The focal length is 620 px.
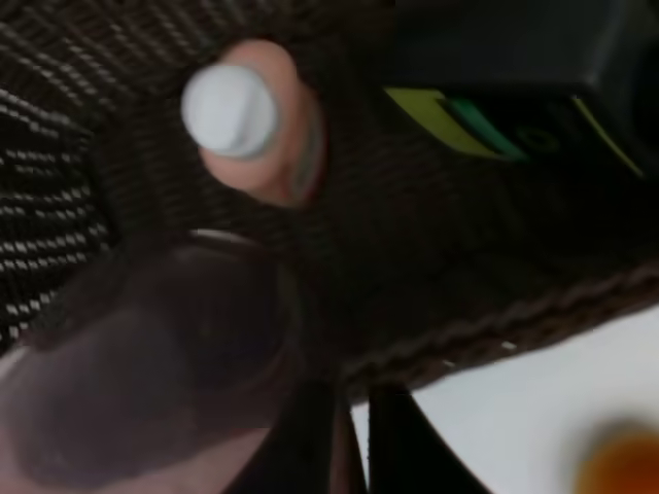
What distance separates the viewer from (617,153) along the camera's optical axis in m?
0.197

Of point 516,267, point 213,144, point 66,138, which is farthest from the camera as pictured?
point 66,138

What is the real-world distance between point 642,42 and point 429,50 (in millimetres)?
65

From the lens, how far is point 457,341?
19.1cm

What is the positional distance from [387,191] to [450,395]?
97 millimetres

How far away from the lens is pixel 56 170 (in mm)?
295

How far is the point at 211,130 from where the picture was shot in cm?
17.7

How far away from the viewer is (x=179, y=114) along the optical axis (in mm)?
297

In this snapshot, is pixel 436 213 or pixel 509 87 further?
pixel 436 213

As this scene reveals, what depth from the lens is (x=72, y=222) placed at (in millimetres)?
293

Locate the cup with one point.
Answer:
(154, 381)

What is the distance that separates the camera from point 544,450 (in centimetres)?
27.8

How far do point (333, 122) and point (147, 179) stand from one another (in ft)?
0.301

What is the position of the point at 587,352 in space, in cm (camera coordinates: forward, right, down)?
(27.8, 11.4, 4.9)

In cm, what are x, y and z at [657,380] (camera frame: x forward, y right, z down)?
(27.3, 14.2, 6.0)

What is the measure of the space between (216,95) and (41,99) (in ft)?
0.504

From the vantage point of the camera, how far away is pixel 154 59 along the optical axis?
0.944 ft

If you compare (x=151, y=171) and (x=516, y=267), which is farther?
(x=151, y=171)
